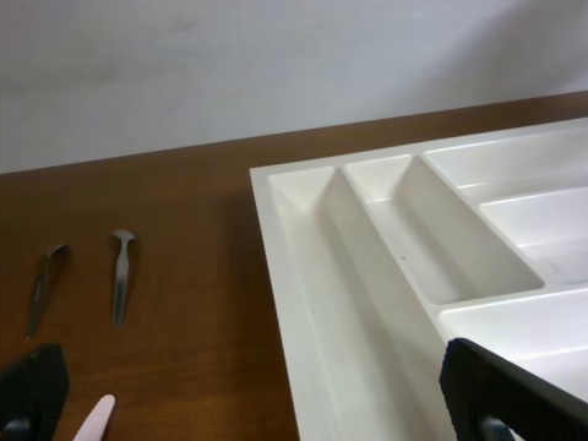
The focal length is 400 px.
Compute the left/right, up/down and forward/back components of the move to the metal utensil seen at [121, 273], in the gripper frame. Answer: Move the gripper 12.8 cm left, 13.7 cm down and 24.5 cm forward.
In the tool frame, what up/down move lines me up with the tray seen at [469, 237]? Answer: The up/down move of the end effector in its own frame that lines it up with the tray seen at [469, 237] is 8.7 cm down.
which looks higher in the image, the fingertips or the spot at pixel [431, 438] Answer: In the image, the fingertips appear higher than the spot at pixel [431, 438].
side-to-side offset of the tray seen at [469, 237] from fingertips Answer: About 18.0 cm right, I think.
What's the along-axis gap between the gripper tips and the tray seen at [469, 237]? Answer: Roughly 22.5 cm.
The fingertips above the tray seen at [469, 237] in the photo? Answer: No.
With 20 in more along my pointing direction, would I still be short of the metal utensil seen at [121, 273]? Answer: no
